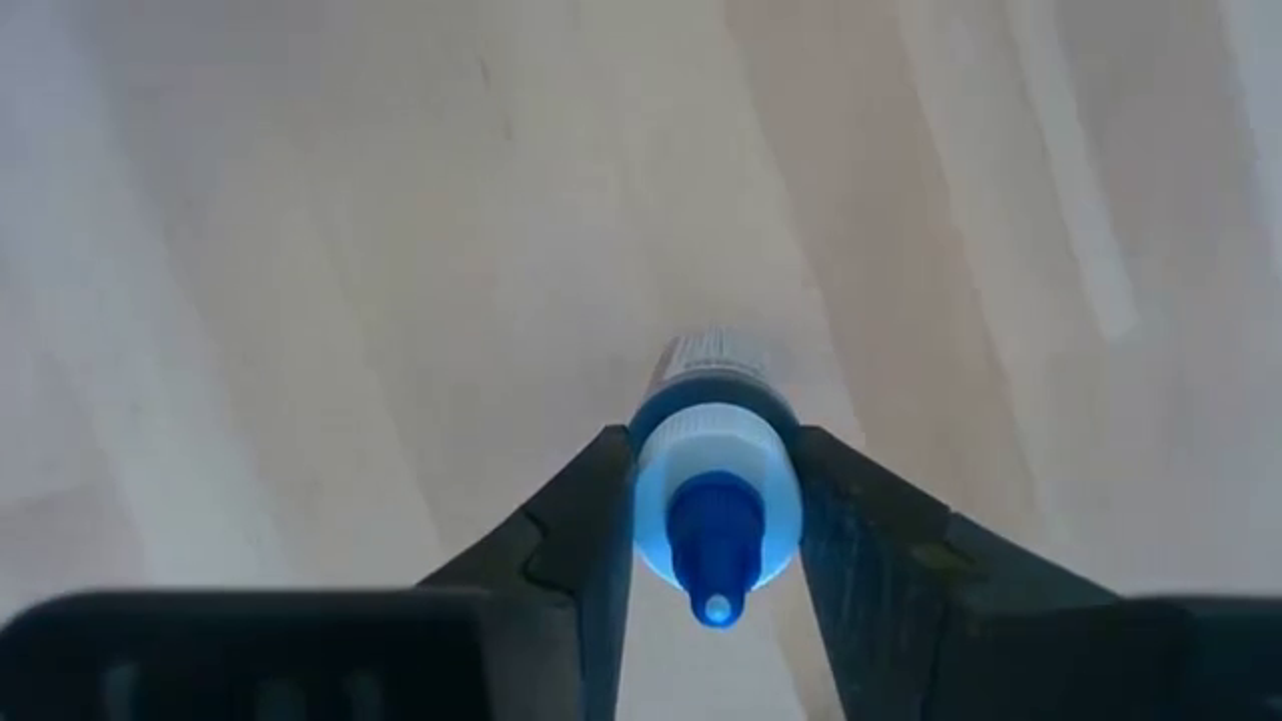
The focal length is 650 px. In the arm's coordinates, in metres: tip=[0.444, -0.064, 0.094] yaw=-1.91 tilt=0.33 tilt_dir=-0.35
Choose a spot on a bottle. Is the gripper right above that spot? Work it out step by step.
Bottle: at (714, 421)
Spot straight below the gripper: (701, 470)
Gap right in the image ~ 0.001 m
Gap up in the image ~ 0.010 m
Image right, in the arm's axes = (cos(yaw), sin(yaw)) = (cos(-1.91), sin(-1.91)) = (-0.333, -0.943)
Image up, in the arm's axes = (-sin(yaw), cos(yaw)) = (0.943, -0.333)
Move = gap right * image right + gap up * image up = 0.001 * (-0.333, -0.943) + 0.010 * (0.943, -0.333) = (0.009, -0.004) m
Goal = tip + move = (0.444, -0.064) + (0.009, -0.004) = (0.453, -0.068) m
Length of the move = sqrt(0.009**2 + (-0.004)**2) = 0.010 m
Lined up (within 0.02 m)? 0.010 < 0.02, so yes
